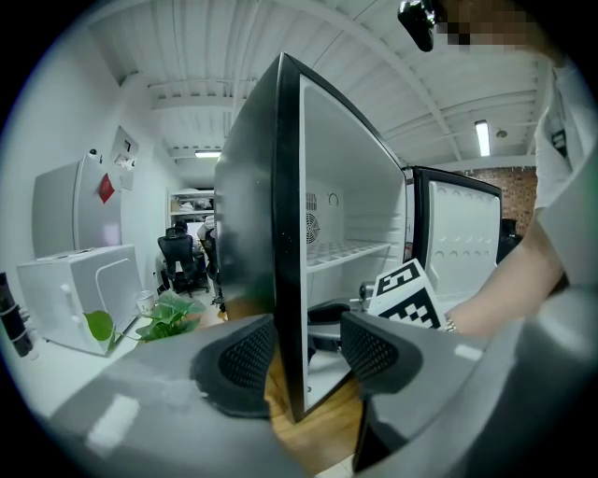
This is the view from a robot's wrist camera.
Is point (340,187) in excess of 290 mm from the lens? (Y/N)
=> Y.
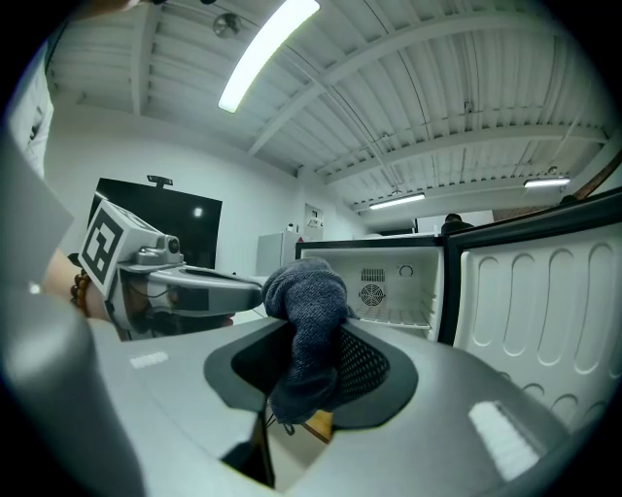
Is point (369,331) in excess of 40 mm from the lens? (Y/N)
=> Y.
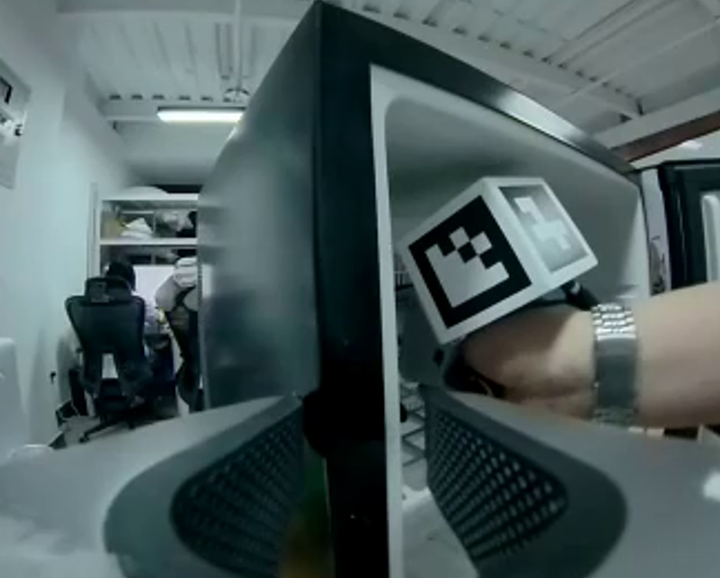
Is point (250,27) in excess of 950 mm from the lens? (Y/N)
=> Y.
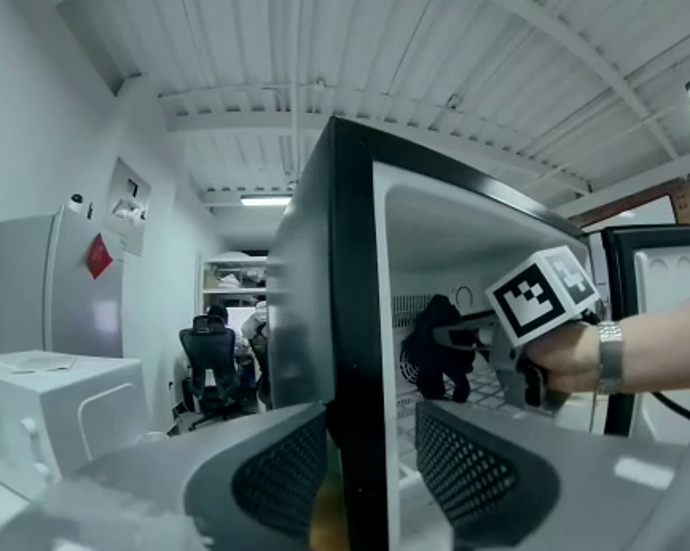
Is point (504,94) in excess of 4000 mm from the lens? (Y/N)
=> N.
